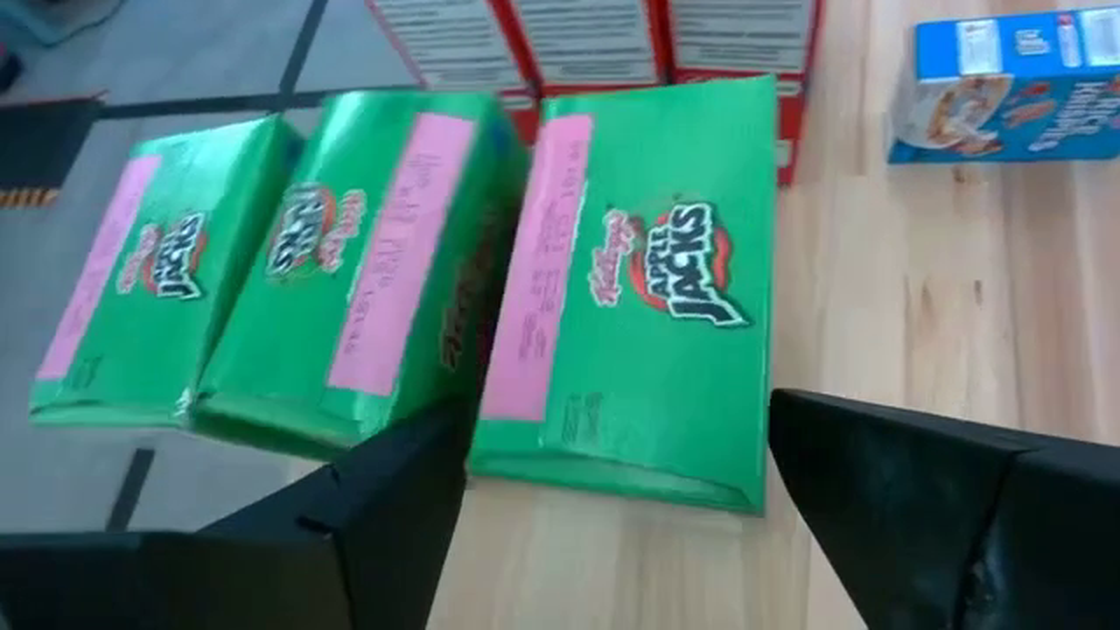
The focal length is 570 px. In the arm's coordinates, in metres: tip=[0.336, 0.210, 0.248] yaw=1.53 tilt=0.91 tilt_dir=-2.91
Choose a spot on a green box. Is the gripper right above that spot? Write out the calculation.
Green box: pixel (352, 343)
Going straight down, the gripper lands at: (618, 418)
Error right in the image ≈ -0.040 m
Error up in the image ≈ 0.008 m
Image right, in the arm's axes = (cos(yaw), sin(yaw)) = (cos(1.53), sin(1.53)) = (0.041, 0.999)
Image up, in the arm's axes = (-sin(yaw), cos(yaw)) = (-0.999, 0.041)
Move = error right × image right + error up × image up = -0.040 × (0.041, 0.999) + 0.008 × (-0.999, 0.041) = (-0.010, -0.040) m
New position = tip + move = (0.336, 0.210) + (-0.010, -0.040) = (0.326, 0.170) m
Length of the move = √((-0.010)² + (-0.040)²) = 0.041 m
Lined up (within 0.02 m)? 0.041 ≥ 0.02, so no
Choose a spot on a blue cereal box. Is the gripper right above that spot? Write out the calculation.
Blue cereal box: pixel (1008, 86)
Going straight down, the gripper lands at: (618, 418)
Error right in the image ≈ 0.180 m
Error up in the image ≈ 0.217 m
Image right, in the arm's axes = (cos(yaw), sin(yaw)) = (cos(1.53), sin(1.53)) = (0.041, 0.999)
Image up, in the arm's axes = (-sin(yaw), cos(yaw)) = (-0.999, 0.041)
Move = error right × image right + error up × image up = 0.180 × (0.041, 0.999) + 0.217 × (-0.999, 0.041) = (-0.209, 0.189) m
New position = tip + move = (0.336, 0.210) + (-0.209, 0.189) = (0.127, 0.399) m
Length of the move = √((-0.209)² + 0.189²) = 0.282 m
Lined up (within 0.02 m)? 0.282 ≥ 0.02, so no
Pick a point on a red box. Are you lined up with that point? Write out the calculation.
Red box: pixel (741, 37)
Going straight down, the gripper lands at: (618, 418)
Error right in the image ≈ 0.040 m
Error up in the image ≈ 0.108 m
Image right, in the arm's axes = (cos(yaw), sin(yaw)) = (cos(1.53), sin(1.53)) = (0.041, 0.999)
Image up, in the arm's axes = (-sin(yaw), cos(yaw)) = (-0.999, 0.041)
Move = error right × image right + error up × image up = 0.040 × (0.041, 0.999) + 0.108 × (-0.999, 0.041) = (-0.106, 0.044) m
New position = tip + move = (0.336, 0.210) + (-0.106, 0.044) = (0.230, 0.254) m
Length of the move = √((-0.106)² + 0.044²) = 0.115 m
Lined up (within 0.02 m)? 0.115 ≥ 0.02, so no
